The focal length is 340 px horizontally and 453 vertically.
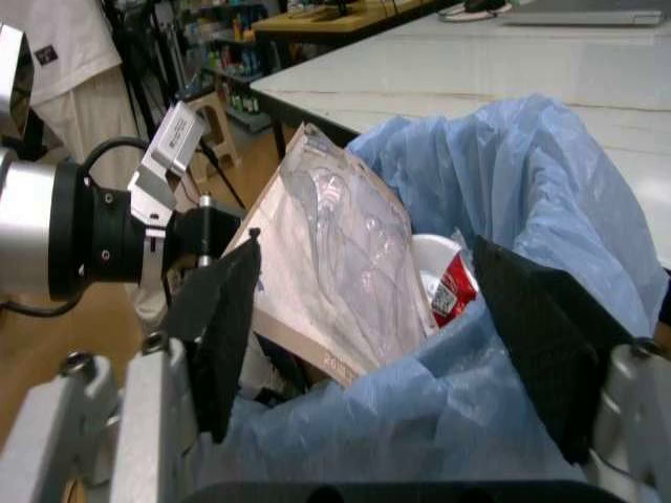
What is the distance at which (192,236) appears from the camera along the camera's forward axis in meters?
0.279

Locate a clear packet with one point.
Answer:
(336, 262)

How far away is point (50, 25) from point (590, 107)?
52.39 inches

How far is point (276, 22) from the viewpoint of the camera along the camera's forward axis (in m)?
2.058

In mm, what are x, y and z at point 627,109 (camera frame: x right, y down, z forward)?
(353, -129, 398)

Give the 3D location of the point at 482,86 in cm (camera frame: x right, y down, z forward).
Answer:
(24.6, -20.4, 54.6)

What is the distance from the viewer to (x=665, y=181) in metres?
0.294

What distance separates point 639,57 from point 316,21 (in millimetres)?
1487

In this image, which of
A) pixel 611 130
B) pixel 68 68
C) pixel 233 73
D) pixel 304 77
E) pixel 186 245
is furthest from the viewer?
pixel 233 73

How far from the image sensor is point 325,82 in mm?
742

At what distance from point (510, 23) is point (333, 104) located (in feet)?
1.593

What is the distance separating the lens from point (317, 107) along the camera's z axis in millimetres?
637

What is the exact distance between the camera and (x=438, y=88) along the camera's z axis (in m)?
0.576

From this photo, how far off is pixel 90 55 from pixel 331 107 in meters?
0.909

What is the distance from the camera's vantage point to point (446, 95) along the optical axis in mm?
543

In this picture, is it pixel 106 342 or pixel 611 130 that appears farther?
pixel 106 342

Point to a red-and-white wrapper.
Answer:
[453,287]

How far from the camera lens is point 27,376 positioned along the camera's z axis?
151.8 centimetres

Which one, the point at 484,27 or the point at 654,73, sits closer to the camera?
the point at 654,73
